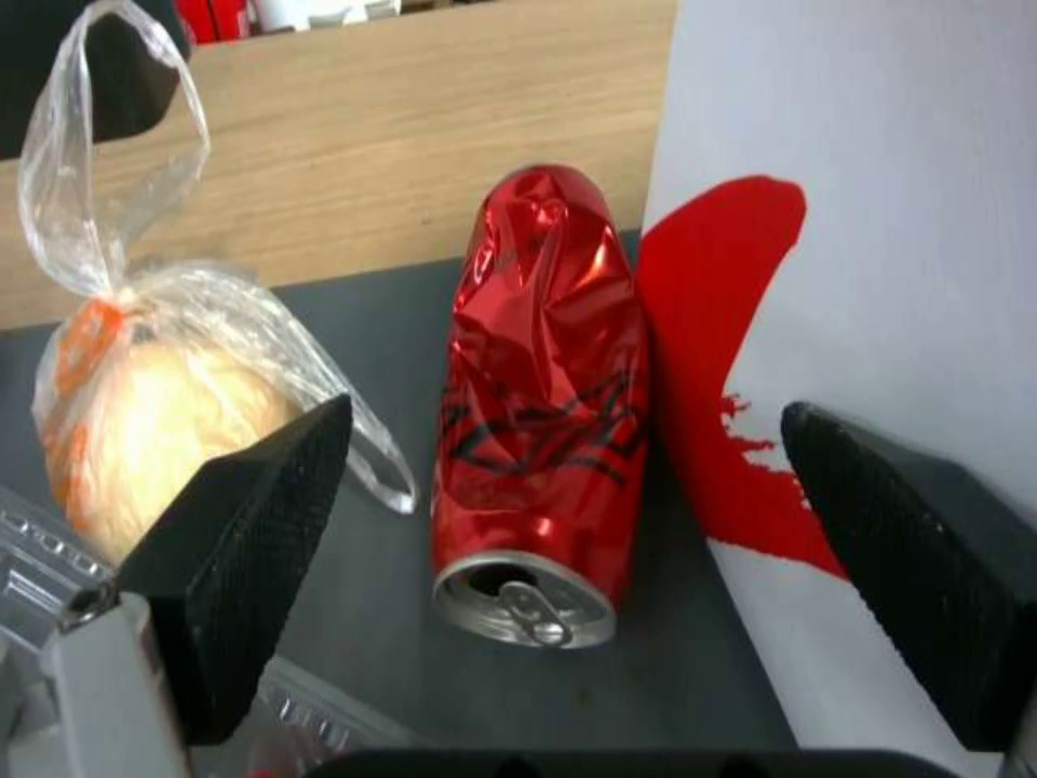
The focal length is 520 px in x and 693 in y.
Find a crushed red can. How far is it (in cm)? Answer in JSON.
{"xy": [547, 401], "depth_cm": 16.5}
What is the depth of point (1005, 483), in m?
0.083
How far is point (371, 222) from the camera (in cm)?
29.6
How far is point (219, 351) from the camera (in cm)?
17.5
